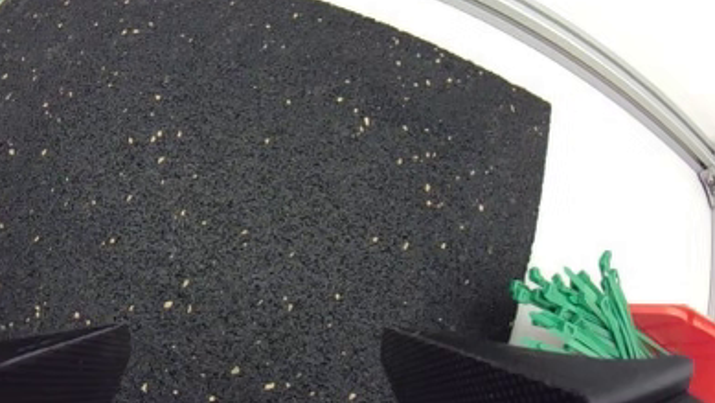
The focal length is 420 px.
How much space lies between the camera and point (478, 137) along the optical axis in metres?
0.358

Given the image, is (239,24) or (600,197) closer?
(239,24)

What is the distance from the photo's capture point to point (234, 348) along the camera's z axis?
0.866 feet

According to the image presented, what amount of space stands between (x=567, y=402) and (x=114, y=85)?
366 millimetres

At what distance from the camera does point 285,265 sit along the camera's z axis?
289 mm

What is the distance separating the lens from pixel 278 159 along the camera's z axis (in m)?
0.312

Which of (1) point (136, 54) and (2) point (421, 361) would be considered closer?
(2) point (421, 361)

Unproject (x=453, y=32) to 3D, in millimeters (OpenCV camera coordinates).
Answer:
(108, -176, 410)

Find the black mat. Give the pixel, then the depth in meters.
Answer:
[206, 194], 0.292 meters

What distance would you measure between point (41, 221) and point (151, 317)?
0.399ft

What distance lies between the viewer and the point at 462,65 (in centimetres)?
38.0

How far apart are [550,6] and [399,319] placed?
39.0 centimetres

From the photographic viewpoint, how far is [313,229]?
0.301m

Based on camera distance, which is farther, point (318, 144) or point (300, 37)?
point (300, 37)

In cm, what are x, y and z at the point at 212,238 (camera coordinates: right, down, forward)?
(-10.2, 2.6, 28.3)

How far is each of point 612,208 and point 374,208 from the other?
0.279 m

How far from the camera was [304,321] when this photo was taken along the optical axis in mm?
280

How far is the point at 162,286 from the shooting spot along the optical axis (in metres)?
0.265
